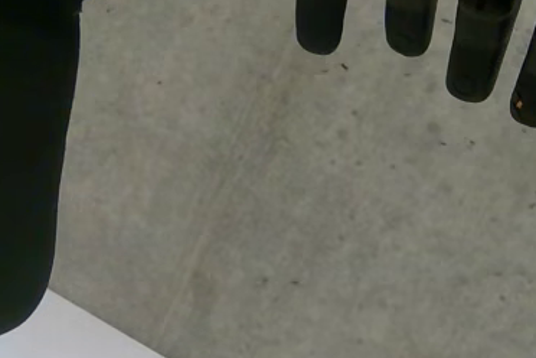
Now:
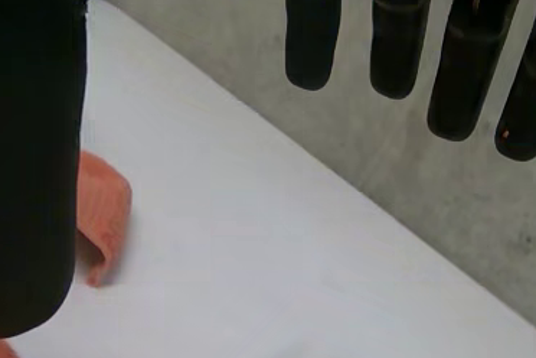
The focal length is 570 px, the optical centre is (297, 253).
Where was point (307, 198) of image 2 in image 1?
out of view
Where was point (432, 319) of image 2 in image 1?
out of view
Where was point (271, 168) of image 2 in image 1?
[54, 348]
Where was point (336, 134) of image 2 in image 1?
[124, 298]
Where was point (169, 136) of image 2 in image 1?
out of view
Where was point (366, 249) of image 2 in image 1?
out of view
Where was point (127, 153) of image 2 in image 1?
out of view
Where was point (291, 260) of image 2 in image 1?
out of view
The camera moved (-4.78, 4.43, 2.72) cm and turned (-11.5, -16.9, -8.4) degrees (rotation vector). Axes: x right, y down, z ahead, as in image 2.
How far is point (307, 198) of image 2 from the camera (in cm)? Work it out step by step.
Same point in image 1: out of view, so can't triangulate
Depth ≈ 64.0 cm
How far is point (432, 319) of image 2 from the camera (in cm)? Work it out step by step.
Same point in image 1: out of view, so can't triangulate
Depth ≈ 54.7 cm
